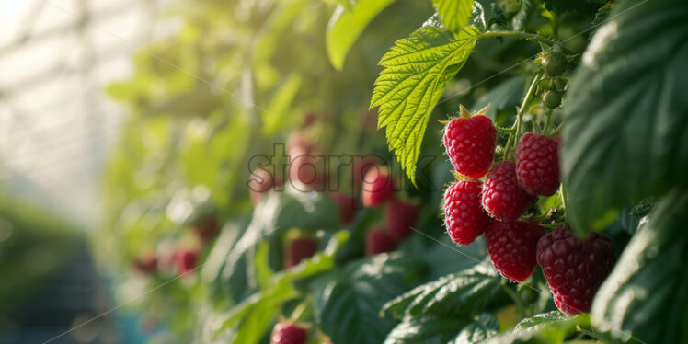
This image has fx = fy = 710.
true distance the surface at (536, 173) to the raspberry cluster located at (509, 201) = 1.5 cm
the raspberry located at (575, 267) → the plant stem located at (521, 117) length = 4.9 cm
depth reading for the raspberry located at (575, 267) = 21.3 cm
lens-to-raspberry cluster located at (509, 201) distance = 21.8 cm
